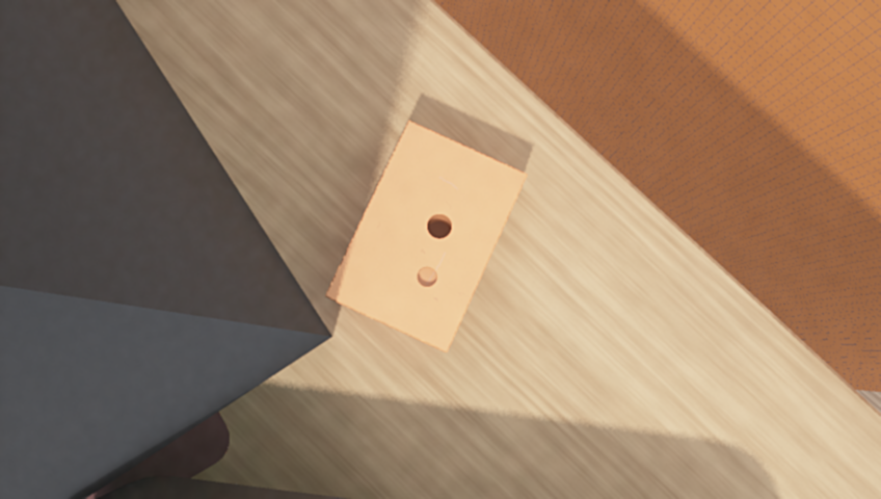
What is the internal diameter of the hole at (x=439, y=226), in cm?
1.0
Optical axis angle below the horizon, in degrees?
83
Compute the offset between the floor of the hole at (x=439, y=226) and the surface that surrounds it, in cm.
2.0
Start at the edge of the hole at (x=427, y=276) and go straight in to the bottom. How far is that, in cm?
0.4
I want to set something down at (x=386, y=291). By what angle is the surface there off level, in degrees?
0
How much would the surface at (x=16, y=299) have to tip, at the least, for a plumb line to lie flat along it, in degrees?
0
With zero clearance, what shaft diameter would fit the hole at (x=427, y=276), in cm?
0.8
